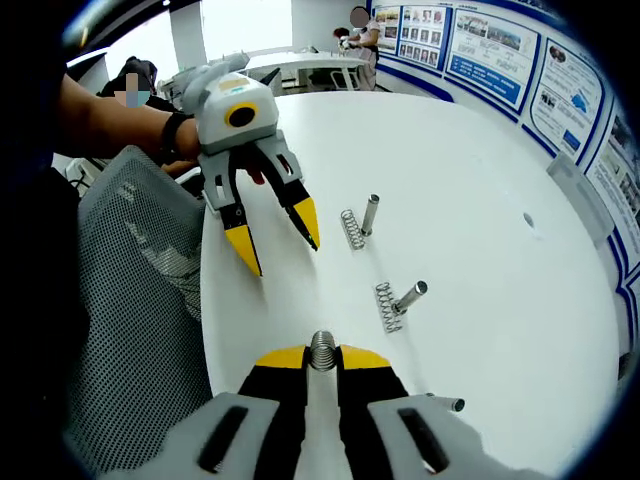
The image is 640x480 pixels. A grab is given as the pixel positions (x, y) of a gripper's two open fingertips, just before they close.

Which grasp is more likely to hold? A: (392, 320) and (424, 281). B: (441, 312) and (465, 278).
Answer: A

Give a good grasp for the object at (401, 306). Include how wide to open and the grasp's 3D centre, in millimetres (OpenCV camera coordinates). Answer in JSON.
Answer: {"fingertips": [[396, 287], [420, 312]], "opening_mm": 34, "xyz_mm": [79, 50, 182]}

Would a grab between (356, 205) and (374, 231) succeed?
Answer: Yes

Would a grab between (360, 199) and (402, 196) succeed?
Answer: No

